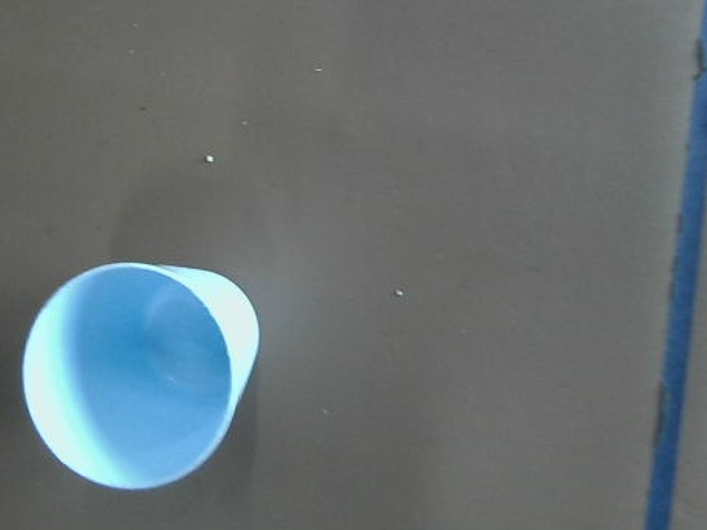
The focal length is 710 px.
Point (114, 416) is 5cm above the tabletop.
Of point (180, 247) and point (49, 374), point (49, 374) is higher.
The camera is 32cm above the tabletop.
